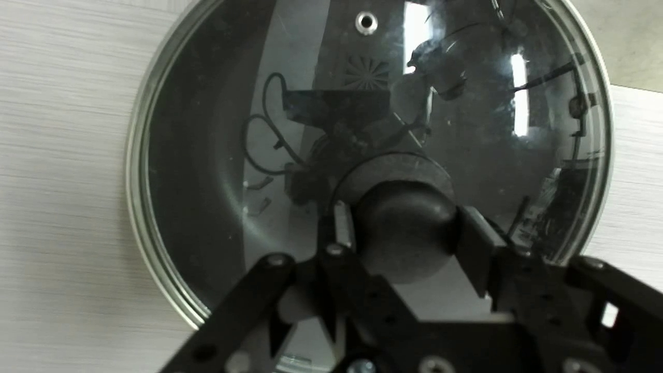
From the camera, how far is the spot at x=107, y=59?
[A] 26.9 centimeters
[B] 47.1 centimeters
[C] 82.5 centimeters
[A] 26.9 centimeters

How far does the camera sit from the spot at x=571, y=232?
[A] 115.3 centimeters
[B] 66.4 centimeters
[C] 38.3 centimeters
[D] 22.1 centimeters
[D] 22.1 centimeters

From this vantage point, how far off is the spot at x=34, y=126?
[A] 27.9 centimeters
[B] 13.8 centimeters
[A] 27.9 centimeters

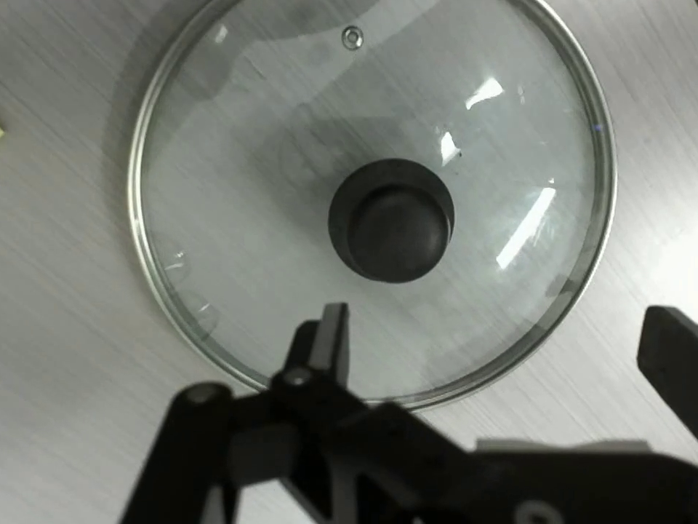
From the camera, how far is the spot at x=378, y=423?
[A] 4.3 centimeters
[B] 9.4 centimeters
[B] 9.4 centimeters

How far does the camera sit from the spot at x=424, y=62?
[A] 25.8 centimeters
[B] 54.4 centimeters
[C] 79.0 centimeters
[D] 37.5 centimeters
[A] 25.8 centimeters

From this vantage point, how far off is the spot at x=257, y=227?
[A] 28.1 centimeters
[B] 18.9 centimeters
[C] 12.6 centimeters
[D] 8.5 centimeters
[A] 28.1 centimeters

